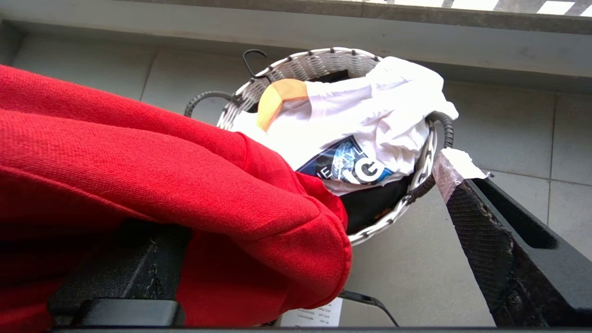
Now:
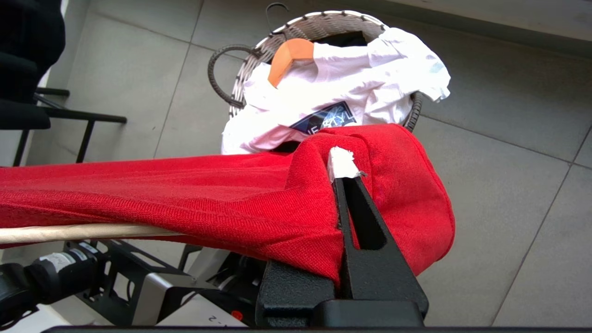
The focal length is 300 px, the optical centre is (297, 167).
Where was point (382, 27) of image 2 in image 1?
[376, 58]
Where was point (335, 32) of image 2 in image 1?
[317, 74]
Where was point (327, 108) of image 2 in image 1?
[334, 145]
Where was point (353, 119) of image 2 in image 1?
[364, 154]
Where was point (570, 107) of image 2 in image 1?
[529, 130]
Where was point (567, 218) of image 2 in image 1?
[566, 233]
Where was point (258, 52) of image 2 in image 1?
[239, 100]
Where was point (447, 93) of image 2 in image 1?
[457, 115]
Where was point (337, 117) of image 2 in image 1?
[347, 154]
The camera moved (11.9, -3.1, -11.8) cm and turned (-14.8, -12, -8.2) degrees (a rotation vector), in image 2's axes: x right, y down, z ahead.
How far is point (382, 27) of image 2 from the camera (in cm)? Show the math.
In image 1: (376, 58)
Lens distortion: small
Without the rotation = (376, 58) rotated by (14.8, 12, 8.2) degrees = (492, -36)
Parallax in x = 492 - 382 = 110 px
Pixels from centre = 492 - 297 = 195 px
Depth = (focal length * move right - pixels from centre * move ahead) / parallax = (300 * 11.9 - 195 * (-11.8)) / 110 = (3570 - (-2301)) / 110 = 5871 / 110 = 53.4 cm
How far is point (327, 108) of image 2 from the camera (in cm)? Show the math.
In image 1: (334, 145)
Lens distortion: small
Without the rotation = (334, 145) rotated by (14.8, 12, 8.2) degrees = (414, 71)
Parallax in x = 414 - 327 = 87 px
Pixels from centre = 414 - 297 = 117 px
Depth = (focal length * move right - pixels from centre * move ahead) / parallax = (300 * 11.9 - 117 * (-11.8)) / 87 = (3570 - (-1380.6)) / 87 = 4950.6 / 87 = 56.9 cm
